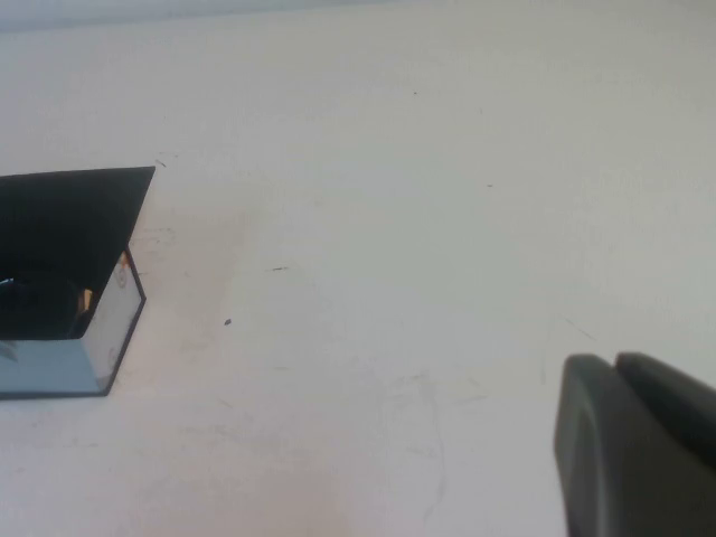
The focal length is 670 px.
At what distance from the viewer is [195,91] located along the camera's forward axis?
566mm

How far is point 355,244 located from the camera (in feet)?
1.267

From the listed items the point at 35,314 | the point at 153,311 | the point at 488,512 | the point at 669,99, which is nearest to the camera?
the point at 488,512

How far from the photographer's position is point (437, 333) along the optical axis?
1.069 ft

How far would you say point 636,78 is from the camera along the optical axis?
1.743 feet

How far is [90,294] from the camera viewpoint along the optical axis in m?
0.305

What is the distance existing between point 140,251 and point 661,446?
0.351 m

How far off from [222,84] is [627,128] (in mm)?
324

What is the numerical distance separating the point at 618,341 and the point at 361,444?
0.131m

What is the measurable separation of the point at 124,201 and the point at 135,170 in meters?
0.028

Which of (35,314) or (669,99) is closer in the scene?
(35,314)

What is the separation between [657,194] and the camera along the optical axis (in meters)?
0.406

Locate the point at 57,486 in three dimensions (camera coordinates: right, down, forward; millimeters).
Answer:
(-117, 85, 274)

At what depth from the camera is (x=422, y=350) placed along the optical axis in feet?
1.042

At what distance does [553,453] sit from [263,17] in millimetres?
575

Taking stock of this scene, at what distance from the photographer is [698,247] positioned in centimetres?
36.4

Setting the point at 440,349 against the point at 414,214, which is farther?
the point at 414,214

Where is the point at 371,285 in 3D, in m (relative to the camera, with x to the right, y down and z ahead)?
(0.012, 0.005, 0.357)

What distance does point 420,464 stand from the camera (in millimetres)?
269

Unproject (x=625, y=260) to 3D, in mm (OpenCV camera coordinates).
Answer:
(148, -8, 360)

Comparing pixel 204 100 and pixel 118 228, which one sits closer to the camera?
pixel 118 228

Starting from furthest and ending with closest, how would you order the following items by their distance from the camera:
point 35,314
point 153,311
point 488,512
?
point 153,311 → point 35,314 → point 488,512

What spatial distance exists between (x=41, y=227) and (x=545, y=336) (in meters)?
0.254
